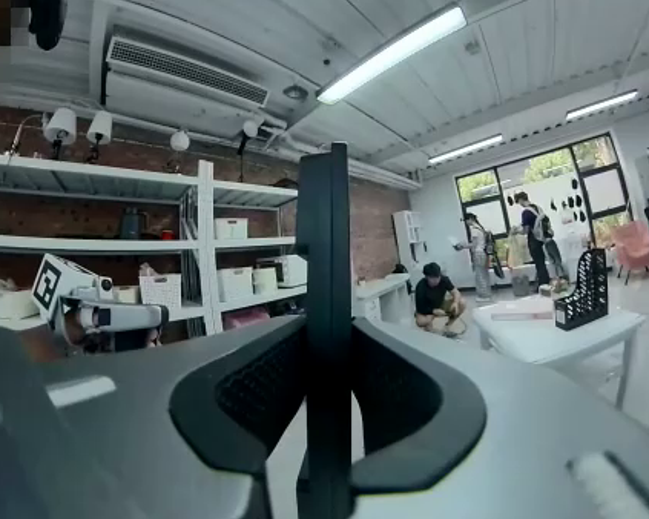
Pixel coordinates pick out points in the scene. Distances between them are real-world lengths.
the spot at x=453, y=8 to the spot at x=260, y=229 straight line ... 2.52 m.
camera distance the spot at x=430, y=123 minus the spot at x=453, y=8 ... 2.07 m.
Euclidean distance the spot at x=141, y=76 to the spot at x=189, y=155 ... 0.88 m.
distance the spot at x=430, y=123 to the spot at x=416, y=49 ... 2.06 m.
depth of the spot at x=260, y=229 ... 2.48 m.
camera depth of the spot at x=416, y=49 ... 1.04 m.
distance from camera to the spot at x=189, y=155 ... 1.93 m.
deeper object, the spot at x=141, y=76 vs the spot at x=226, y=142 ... The spot at x=226, y=142.
